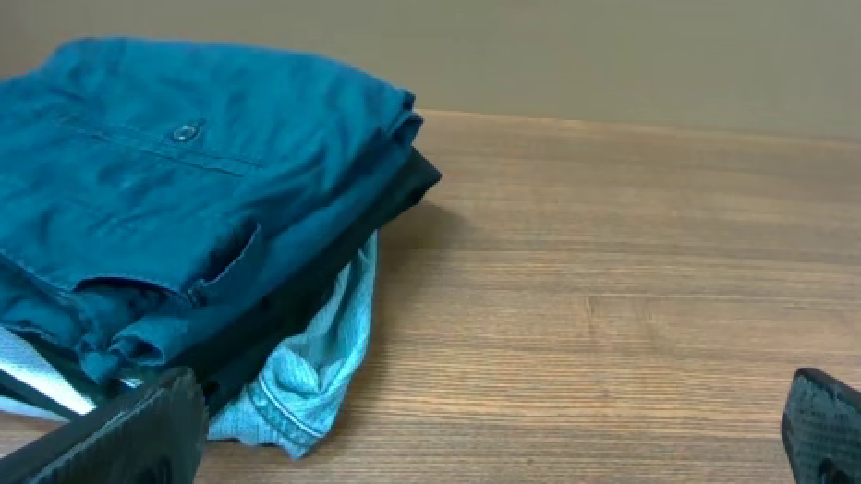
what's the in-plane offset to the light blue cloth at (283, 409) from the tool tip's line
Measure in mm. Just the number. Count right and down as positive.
-93, +128
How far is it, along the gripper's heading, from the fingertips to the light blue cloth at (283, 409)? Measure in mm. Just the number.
118
